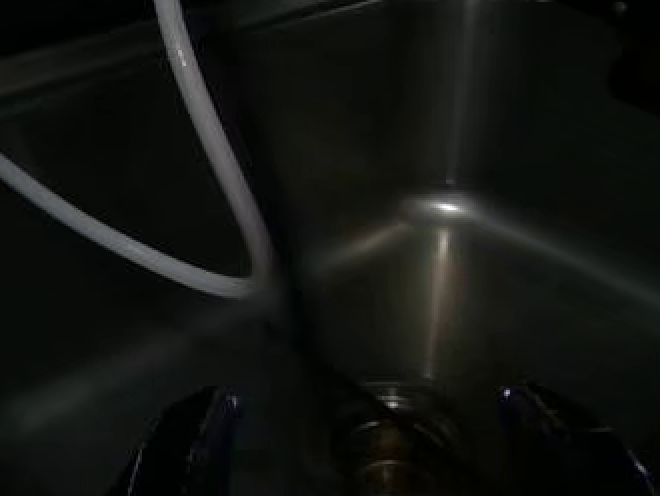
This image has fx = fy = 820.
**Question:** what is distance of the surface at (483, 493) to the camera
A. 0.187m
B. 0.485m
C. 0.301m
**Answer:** B.

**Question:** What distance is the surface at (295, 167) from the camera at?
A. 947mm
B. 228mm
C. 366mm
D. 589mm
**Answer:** D.

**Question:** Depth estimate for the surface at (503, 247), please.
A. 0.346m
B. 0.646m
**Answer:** B.

